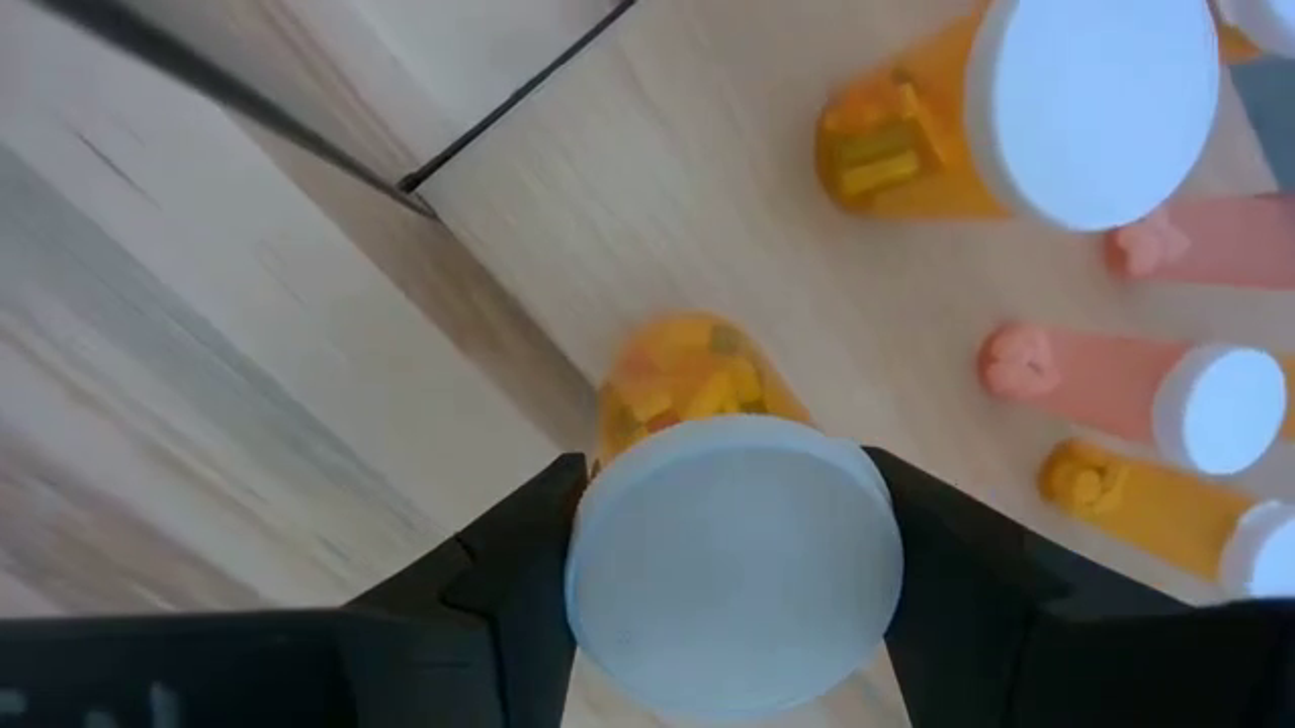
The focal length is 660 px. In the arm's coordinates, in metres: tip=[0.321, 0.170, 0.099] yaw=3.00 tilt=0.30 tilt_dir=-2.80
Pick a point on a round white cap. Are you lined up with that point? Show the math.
Round white cap: at (1221, 395)
Spot straight below the gripper: (714, 484)
Offset right in the image ≈ 0.103 m
Offset up in the image ≈ 0.010 m
Image right, in the arm's axes = (cos(yaw), sin(yaw)) = (cos(3.00), sin(3.00)) = (-0.990, 0.141)
Image up, in the arm's axes = (-sin(yaw), cos(yaw)) = (-0.141, -0.990)
Move = offset right × image right + offset up × image up = 0.103 × (-0.990, 0.141) + 0.010 × (-0.141, -0.990) = (-0.103, 0.005) m
New position = tip + move = (0.321, 0.170) + (-0.103, 0.005) = (0.218, 0.175) m
Length of the move = √((-0.103)² + 0.005²) = 0.103 m
Lined up (within 0.02 m)? 0.103 ≥ 0.02, so no
